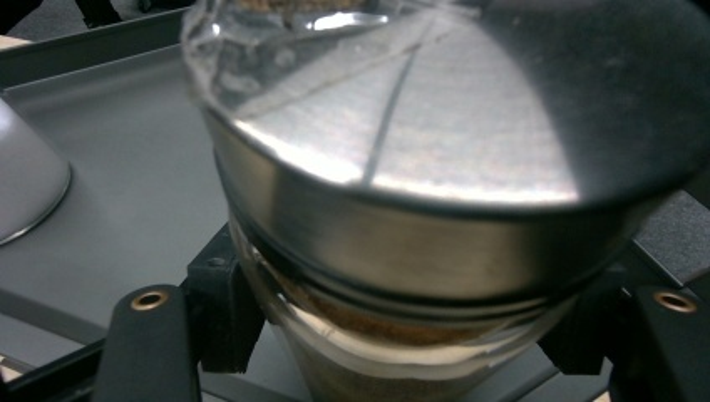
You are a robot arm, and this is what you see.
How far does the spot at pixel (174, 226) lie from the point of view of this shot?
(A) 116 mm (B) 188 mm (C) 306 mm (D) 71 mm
B
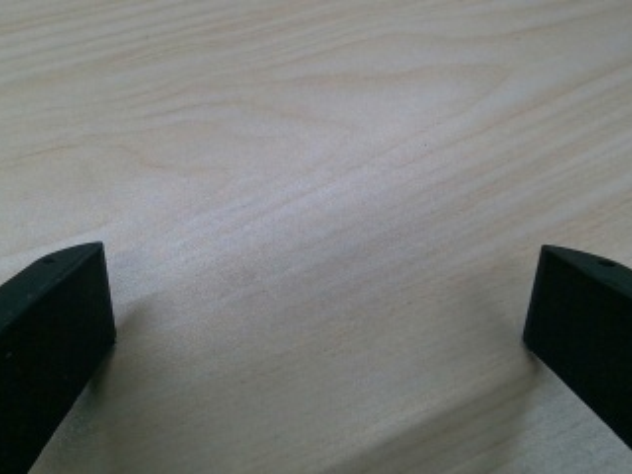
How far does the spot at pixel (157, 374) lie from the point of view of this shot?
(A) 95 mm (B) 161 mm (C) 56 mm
A
